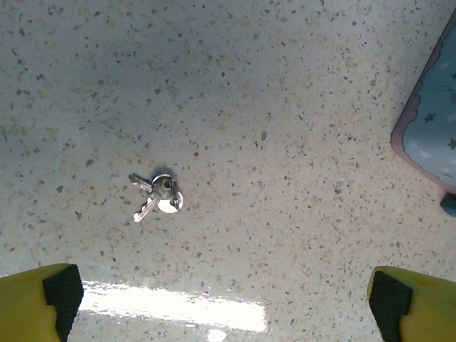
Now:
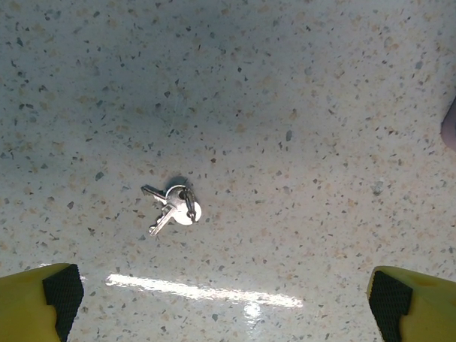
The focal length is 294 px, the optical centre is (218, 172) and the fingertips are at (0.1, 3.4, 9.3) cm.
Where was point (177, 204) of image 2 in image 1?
[162, 192]
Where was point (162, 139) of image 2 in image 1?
[151, 132]
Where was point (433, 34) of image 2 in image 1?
[384, 58]
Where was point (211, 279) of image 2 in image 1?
[189, 265]
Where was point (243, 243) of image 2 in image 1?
[219, 232]
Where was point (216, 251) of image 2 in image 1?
[195, 238]
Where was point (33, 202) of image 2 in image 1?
[23, 185]
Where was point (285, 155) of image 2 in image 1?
[260, 153]
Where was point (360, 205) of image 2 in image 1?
[323, 201]
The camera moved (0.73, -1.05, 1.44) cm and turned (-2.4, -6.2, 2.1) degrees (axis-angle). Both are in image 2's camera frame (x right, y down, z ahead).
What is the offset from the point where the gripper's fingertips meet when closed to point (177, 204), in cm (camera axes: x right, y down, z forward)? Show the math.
In image 1: (162, 192)
Lens distortion: small
Corrected for the turn = (162, 192) rotated by (2.4, 6.2, -2.1) degrees = (195, 181)
Shift in y = 181 − 204 = -23 px
Pixels from centre = 181 − 172 = 9 px
Depth = (focal length × move down − pixels from centre × move ahead) / shift = (294 × (-1.05) − 9 × 1.44) / (-23) = (-308.7 − 12.96) / (-23) = -321.66 / (-23) = 14.0 cm
Right of the camera = (x − centre x) × depth / focal length = (177 − 218) × 14.0 / 294 = -2.0 cm
Down from the camera = (y − centre y) × depth / focal length = (204 − 172) × 14.0 / 294 = 1.5 cm
Offset = (right, down, depth) − fingertips = (-2.0, 1.5, 14.0) − (0.1, 3.4, 9.3) = (-2.1, -1.9, 4.7) cm
Is that point where the fingertips would close? no
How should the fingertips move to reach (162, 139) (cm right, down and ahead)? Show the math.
In image 1: (151, 132)
Lens distortion: small
Corrected for the turn = (151, 132) rotated by (2.4, 6.2, -2.1) degrees = (182, 122)
Shift in x = 182 − 162 = 20 px
Pixels from centre = 182 − 218 = -36 px
Depth = (focal length × move right − pixels from centre × move ahead) / shift = (294 × 0.73 − (-36) × 1.44) / 20 = (214.62 − (-51.84)) / 20 = 266.46 / 20 = 13.3 cm
Right of the camera = (x − centre x) × depth / focal length = (162 − 218) × 13.3 / 294 = -2.5 cm
Down from the camera = (y − centre y) × depth / focal length = (139 − 172) × 13.3 / 294 = -1.5 cm
Offset = (right, down, depth) − fingertips = (-2.5, -1.5, 13.3) − (0.1, 3.4, 9.3) = (-2.6, -4.9, 4.0) cm
Is that point where the fingertips would close? no
